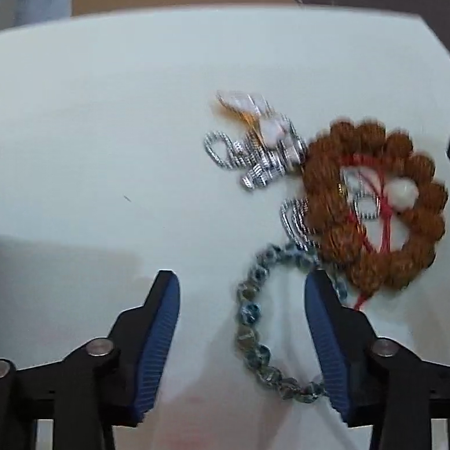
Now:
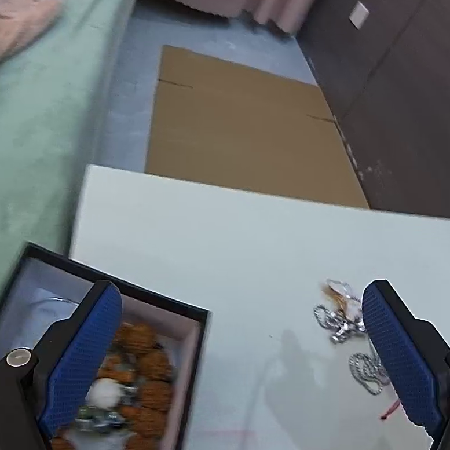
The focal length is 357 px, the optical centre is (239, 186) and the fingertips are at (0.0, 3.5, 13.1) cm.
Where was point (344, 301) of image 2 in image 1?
[254, 121]
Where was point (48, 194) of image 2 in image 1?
out of view
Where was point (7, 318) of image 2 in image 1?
out of view
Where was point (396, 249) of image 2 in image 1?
[339, 56]
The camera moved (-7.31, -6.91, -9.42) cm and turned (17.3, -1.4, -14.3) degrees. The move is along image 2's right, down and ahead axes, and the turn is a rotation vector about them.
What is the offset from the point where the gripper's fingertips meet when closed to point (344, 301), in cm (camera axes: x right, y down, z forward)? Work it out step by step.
Match in image 1: (254, 121)
Lens distortion: too large to triangulate
Depth ≈ 27.5 cm
Right of the camera ≈ 8.7 cm
Down from the camera ≈ 9.5 cm
From the fingertips = (right, down, depth) - fingertips = (8.7, 9.5, 27.5) - (0.0, 3.5, 13.1) = (8.7, 6.0, 14.4) cm
Between the fingers? no
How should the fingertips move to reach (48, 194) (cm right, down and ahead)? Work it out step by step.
Match in image 1: out of view, so can't triangulate
Depth ≈ 24.5 cm
Right of the camera ≈ -14.6 cm
Down from the camera ≈ 0.7 cm
From the fingertips = (right, down, depth) - fingertips = (-14.6, 0.7, 24.5) - (0.0, 3.5, 13.1) = (-14.6, -2.8, 11.4) cm
Between the fingers? no
